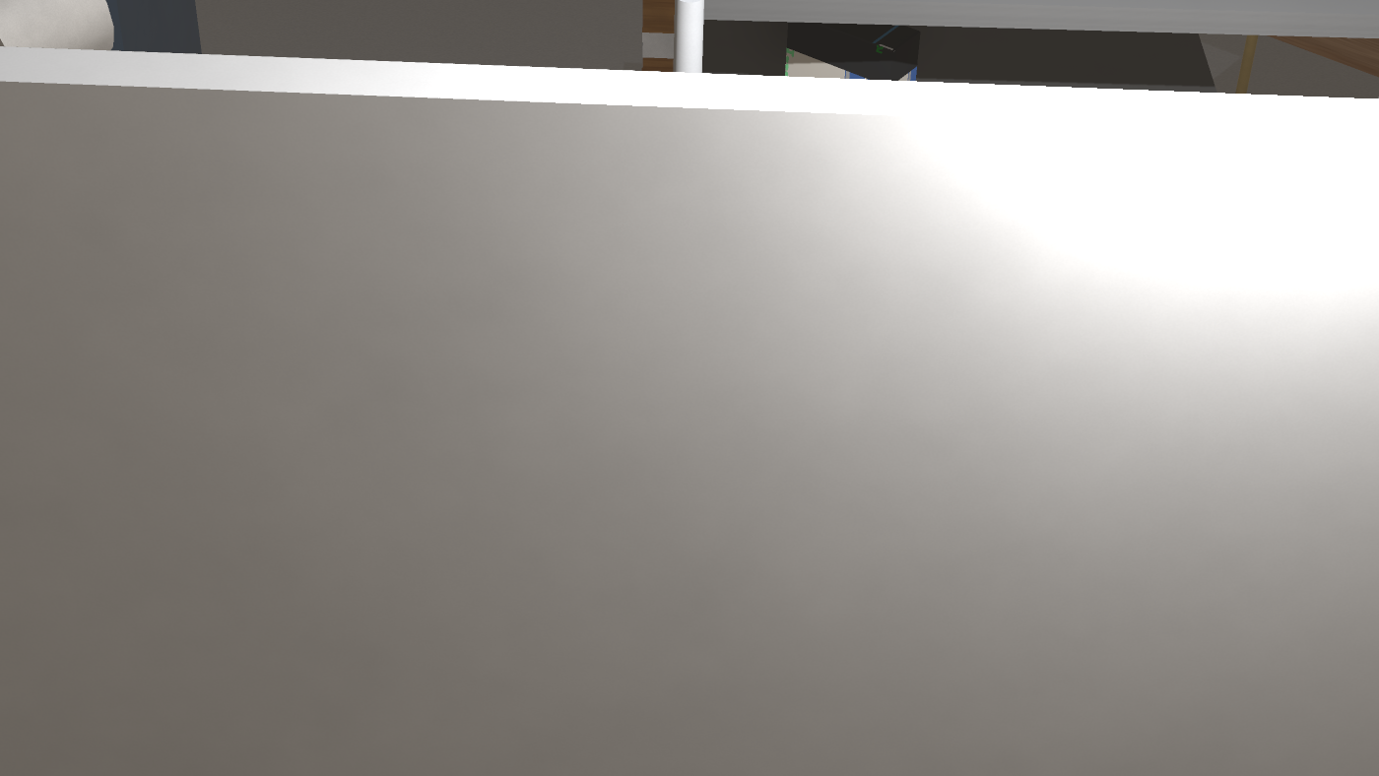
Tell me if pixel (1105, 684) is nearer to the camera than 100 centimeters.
yes

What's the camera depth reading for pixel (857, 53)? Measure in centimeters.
121.6 centimeters

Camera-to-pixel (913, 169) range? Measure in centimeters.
68.1 centimeters

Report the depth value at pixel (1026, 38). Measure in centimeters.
138.4 centimeters

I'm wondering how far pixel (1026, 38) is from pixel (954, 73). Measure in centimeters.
6.4 centimeters

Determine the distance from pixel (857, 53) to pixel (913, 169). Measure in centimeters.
54.7 centimeters

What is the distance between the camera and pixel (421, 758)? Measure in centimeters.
85.2 centimeters

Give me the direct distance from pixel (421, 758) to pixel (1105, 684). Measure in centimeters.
25.4 centimeters

